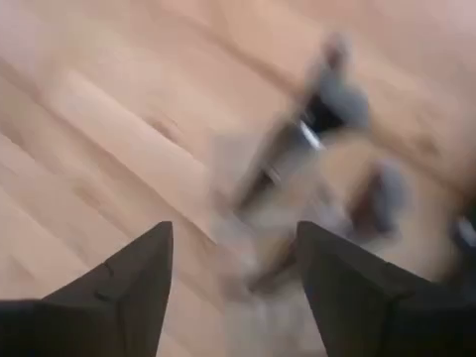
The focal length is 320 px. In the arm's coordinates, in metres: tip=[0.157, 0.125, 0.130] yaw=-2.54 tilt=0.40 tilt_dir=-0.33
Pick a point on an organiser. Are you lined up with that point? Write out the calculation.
Organiser: pixel (298, 188)
Where the gripper would land: (266, 194)
Error right in the image ≈ 0.026 m
Error up in the image ≈ 0.005 m
Image right, in the arm's axes = (cos(yaw), sin(yaw)) = (cos(-2.54), sin(-2.54)) = (-0.824, -0.566)
Image up, in the arm's axes = (-sin(yaw), cos(yaw)) = (0.566, -0.824)
Move = error right · image right + error up · image up = 0.026 · (-0.824, -0.566) + 0.005 · (0.566, -0.824) = (-0.019, -0.019) m
New position = tip + move = (0.157, 0.125) + (-0.019, -0.019) = (0.138, 0.106) m
Length of the move = √((-0.019)² + (-0.019)²) = 0.027 m
Lined up (within 0.02 m)? 0.027 ≥ 0.02, so no
